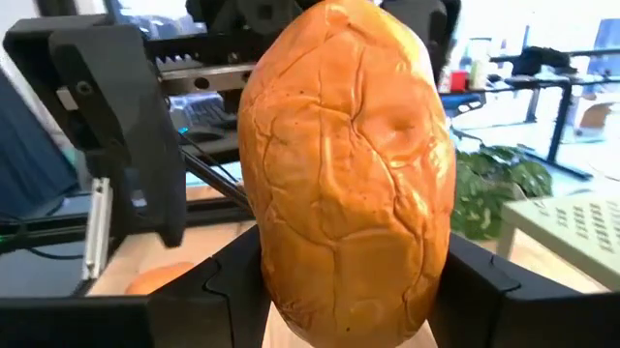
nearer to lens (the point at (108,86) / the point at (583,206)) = The point at (108,86)
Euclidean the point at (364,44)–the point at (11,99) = 3218 mm
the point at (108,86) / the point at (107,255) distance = 477 mm
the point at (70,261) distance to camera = 489 mm
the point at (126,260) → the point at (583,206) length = 568 mm
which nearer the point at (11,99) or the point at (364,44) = The point at (364,44)
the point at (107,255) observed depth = 480 mm
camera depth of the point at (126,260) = 476 mm
